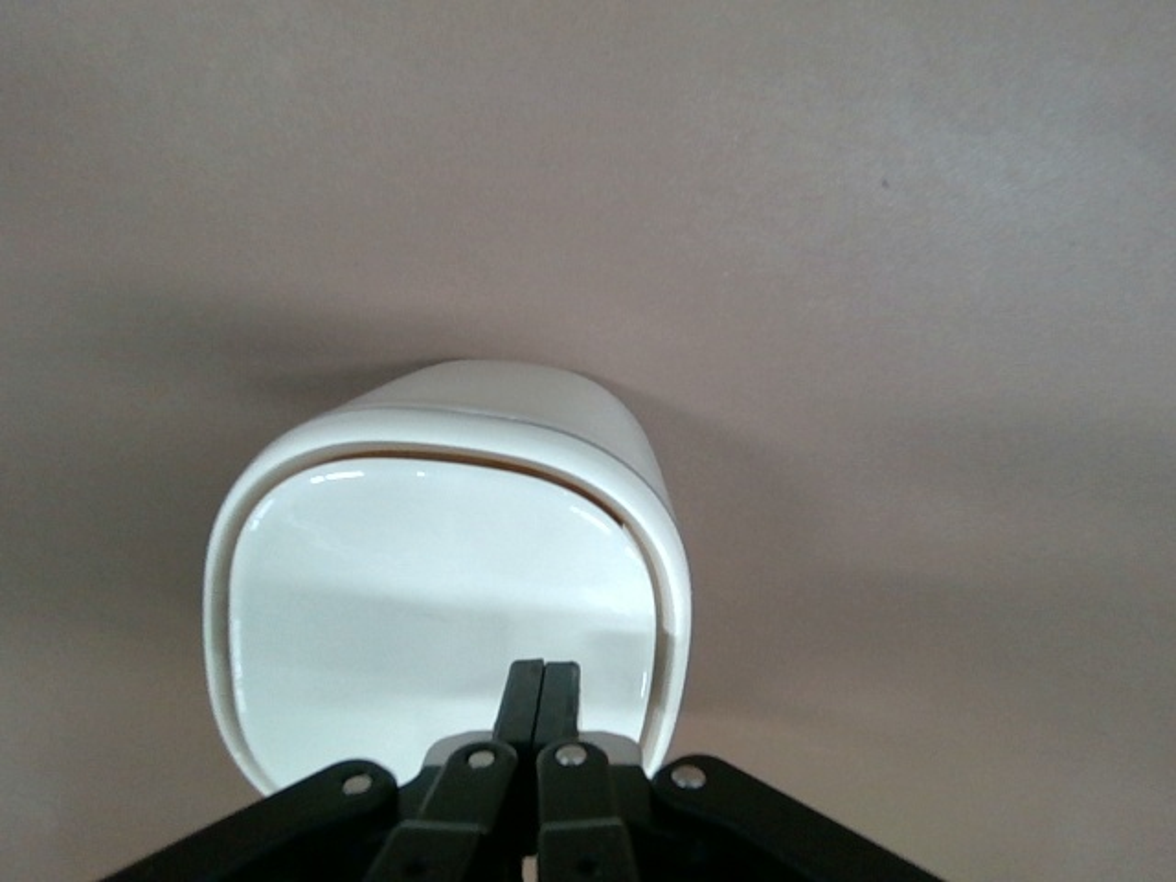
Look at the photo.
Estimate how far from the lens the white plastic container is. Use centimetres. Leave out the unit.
17.5
